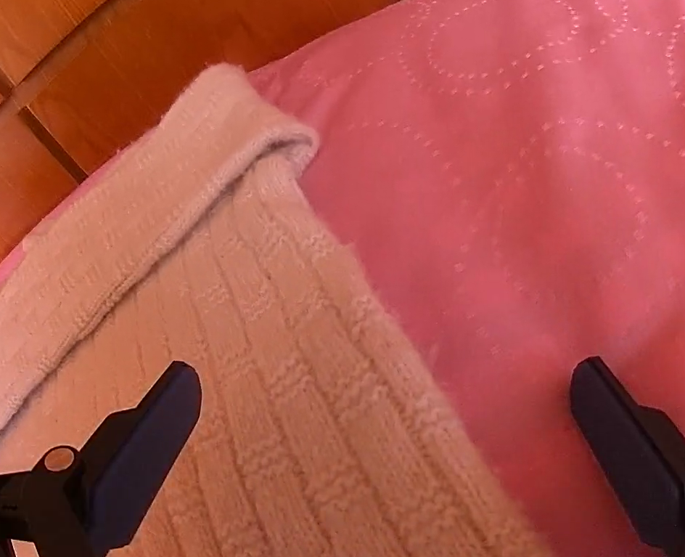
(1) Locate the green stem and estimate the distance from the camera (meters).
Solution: I can't see the green stem here.
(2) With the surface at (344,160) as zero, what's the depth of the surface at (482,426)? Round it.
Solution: -0.11 m
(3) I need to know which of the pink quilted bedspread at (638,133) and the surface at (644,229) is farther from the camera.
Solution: the pink quilted bedspread at (638,133)
